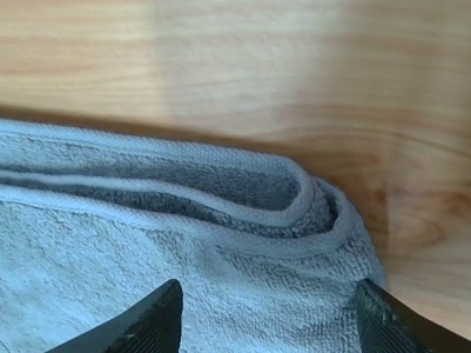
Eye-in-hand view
fingertips to the grey terry-cloth towel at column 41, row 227 along approach axis - 2 inches
the grey terry-cloth towel lateral side relative to the gripper - Left
